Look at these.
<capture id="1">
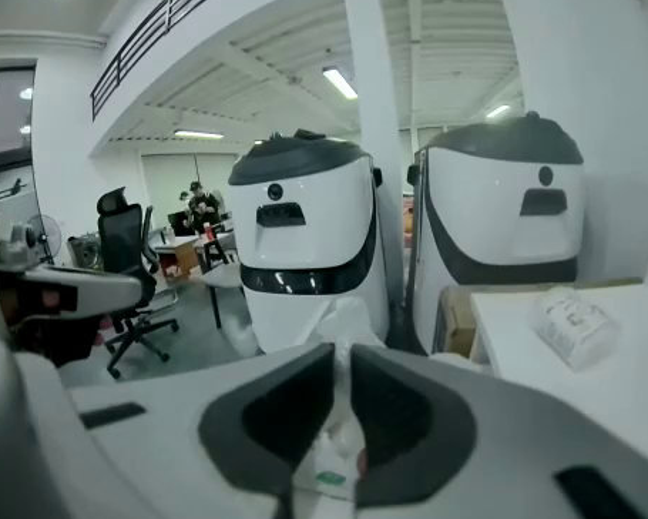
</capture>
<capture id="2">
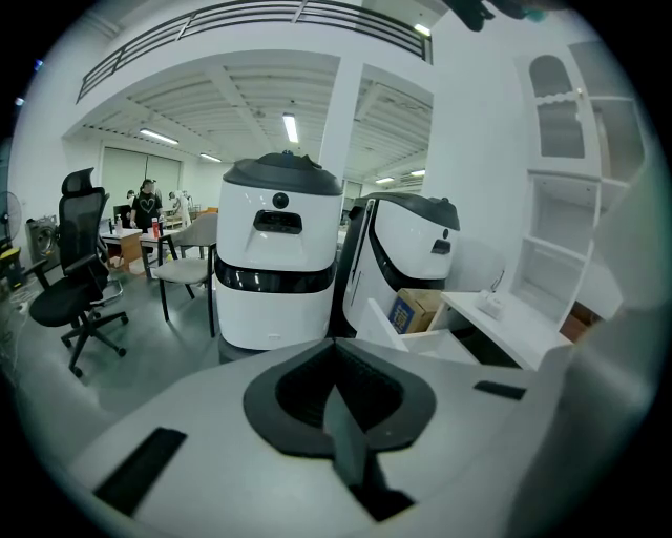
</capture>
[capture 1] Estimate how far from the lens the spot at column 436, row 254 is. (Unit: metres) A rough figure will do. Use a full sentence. The estimated depth of the spot at column 436, row 254 from the camera is 0.6 m.
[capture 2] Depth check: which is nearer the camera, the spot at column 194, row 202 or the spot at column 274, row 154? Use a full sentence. Of the spot at column 194, row 202 and the spot at column 274, row 154, nearest the camera position is the spot at column 274, row 154.
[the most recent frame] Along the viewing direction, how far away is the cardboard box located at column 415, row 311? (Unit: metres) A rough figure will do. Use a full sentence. By my estimate, the cardboard box located at column 415, row 311 is 0.5 m from the camera.
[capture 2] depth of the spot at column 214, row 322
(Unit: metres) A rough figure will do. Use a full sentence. The distance from the camera to the spot at column 214, row 322 is 0.9 m.
